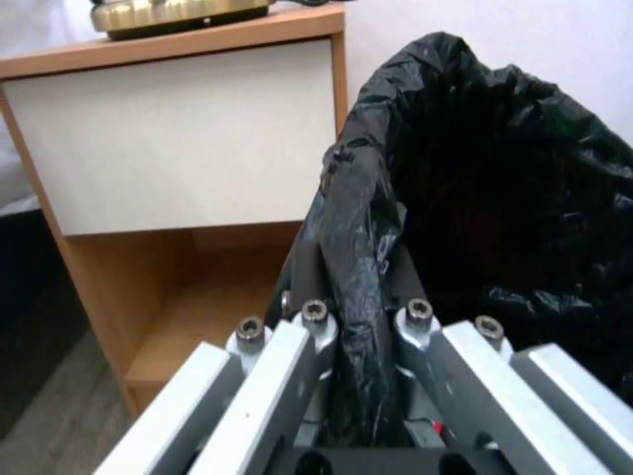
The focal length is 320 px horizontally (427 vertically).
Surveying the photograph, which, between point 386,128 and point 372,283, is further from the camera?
point 386,128

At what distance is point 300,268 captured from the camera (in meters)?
0.111

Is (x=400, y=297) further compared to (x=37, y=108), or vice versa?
(x=37, y=108)

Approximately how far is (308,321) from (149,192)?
1.160 feet

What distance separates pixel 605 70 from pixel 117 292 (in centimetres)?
96.8

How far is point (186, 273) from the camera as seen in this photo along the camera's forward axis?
71.1cm

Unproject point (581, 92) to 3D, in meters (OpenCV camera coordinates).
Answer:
(0.557, -0.222, 0.654)

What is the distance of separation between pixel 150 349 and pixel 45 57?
1.244ft

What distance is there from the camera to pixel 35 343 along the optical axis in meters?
0.697

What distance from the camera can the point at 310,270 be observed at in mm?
110

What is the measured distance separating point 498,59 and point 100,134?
0.706 meters

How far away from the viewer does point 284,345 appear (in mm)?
80

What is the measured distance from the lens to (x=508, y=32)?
2.051ft

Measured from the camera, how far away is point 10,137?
39.2 centimetres

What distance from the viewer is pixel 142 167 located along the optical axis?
36.9cm

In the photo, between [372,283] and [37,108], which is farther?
[37,108]

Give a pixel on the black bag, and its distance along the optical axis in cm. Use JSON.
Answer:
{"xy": [359, 218], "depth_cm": 10.9}

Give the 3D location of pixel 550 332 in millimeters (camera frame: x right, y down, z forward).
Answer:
(159, 49, 211)
